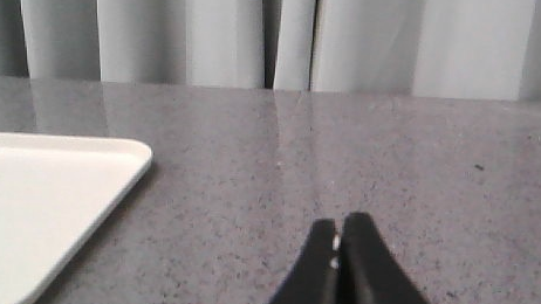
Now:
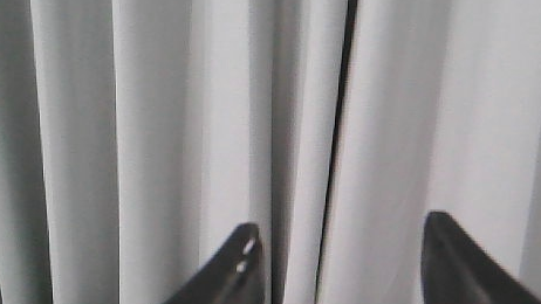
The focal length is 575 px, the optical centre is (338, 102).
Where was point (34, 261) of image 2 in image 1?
[6, 20]
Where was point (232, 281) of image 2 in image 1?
on the gripper
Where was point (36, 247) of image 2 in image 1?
[8, 4]
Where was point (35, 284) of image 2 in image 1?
[9, 47]
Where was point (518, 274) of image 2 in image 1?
[532, 18]
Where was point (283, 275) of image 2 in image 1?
[278, 27]
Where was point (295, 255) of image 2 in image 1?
[290, 0]
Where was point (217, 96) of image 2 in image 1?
out of view
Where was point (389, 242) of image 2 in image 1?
out of view
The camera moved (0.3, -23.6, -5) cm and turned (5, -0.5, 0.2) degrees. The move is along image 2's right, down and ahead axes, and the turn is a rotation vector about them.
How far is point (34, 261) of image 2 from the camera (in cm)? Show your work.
In image 1: (6, 20)
Lens distortion: small
Without the rotation = (6, 20) rotated by (-5, 0.5, -0.2) degrees = (15, 72)
Shift in y = 72 − 261 = -189 px
Pixels from centre = 72 − 102 = -30 px
Depth = (focal length × move down − pixels from centre × move ahead) ÷ shift = (575 × (-23.6) − (-30) × (-5)) ÷ (-189) = (-13570 − 150) ÷ (-189) = -13720 ÷ (-189) = 72.6 cm
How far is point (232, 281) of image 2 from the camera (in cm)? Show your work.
In image 1: it moves with the camera, so can't triangulate
Depth ≈ 8.7 cm
